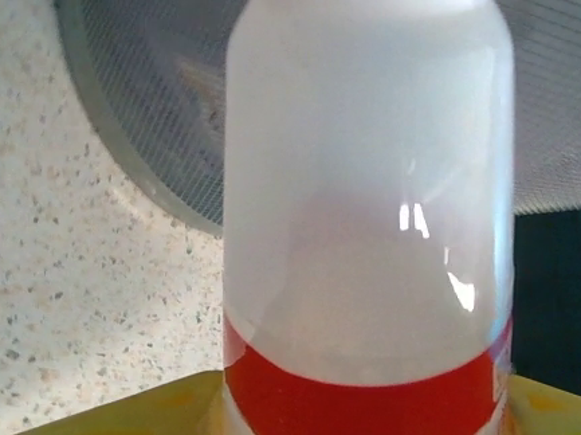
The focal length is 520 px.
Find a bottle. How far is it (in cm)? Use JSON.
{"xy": [369, 124], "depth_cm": 4.7}
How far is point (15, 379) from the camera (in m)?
0.19
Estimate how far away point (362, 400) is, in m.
0.06
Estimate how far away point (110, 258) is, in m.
0.24
